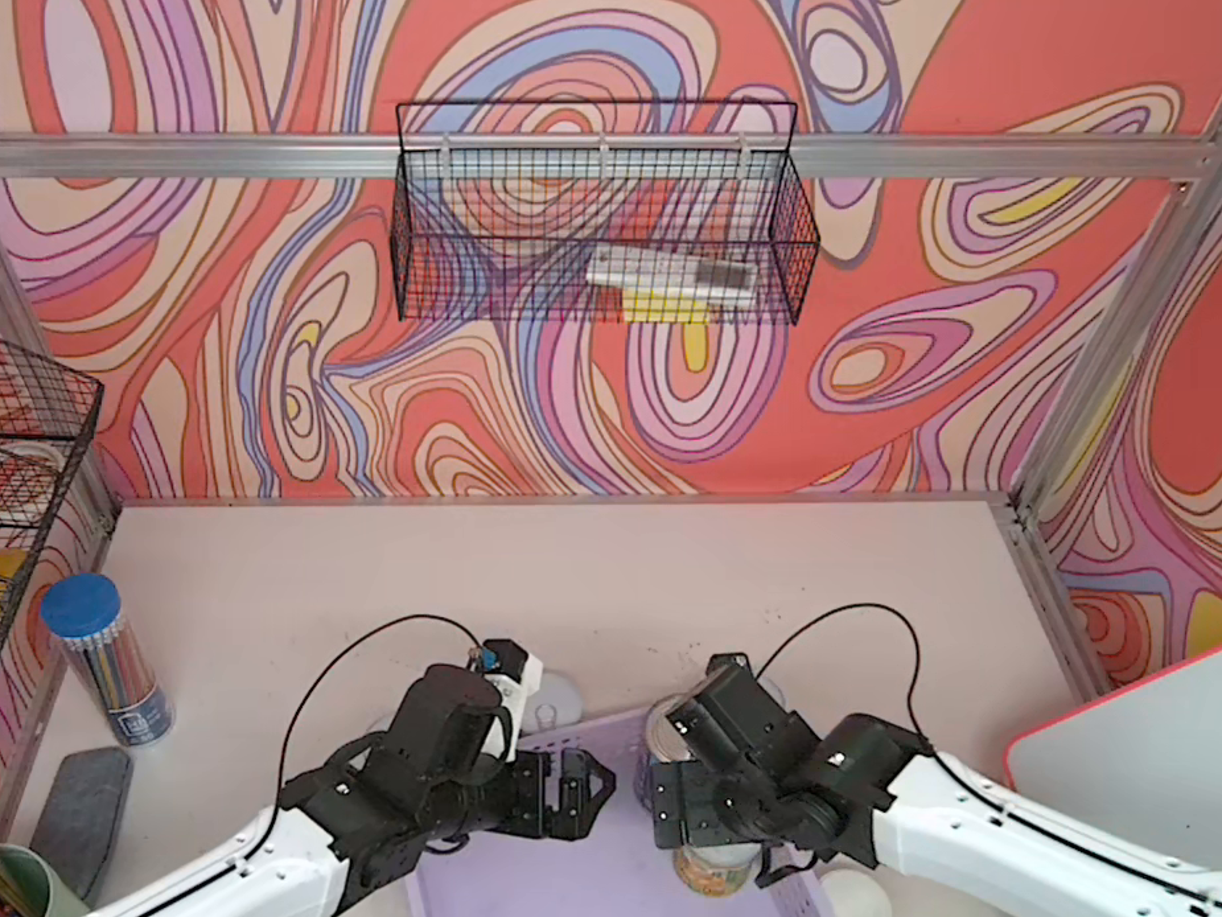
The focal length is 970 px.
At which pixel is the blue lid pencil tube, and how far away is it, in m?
(143, 712), 0.971 m
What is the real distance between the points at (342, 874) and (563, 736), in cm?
40.2
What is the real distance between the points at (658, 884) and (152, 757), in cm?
53.8
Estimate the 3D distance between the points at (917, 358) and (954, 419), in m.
0.113
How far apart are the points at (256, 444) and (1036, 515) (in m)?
1.006
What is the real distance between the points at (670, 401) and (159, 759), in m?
0.703
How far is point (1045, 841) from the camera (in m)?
0.507
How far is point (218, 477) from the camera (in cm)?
123.6
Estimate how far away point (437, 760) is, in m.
0.636
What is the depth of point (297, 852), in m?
0.552
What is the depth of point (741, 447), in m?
1.211
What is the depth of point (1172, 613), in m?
1.003
